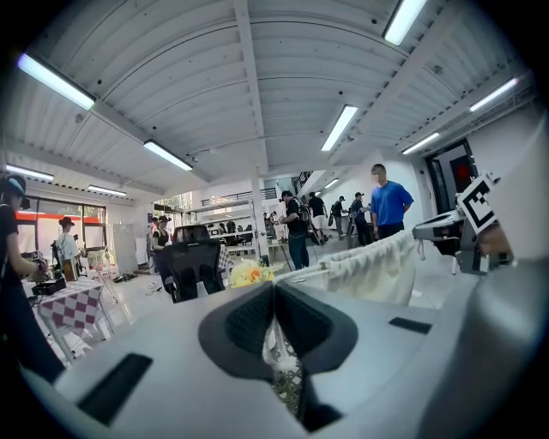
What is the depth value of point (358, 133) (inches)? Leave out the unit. 83.1
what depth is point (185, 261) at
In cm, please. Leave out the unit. 97.3
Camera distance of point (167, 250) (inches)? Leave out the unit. 33.9
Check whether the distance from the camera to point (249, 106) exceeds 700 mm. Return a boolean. true
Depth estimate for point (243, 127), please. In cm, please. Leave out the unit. 199.6
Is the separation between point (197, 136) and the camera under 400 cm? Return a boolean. true
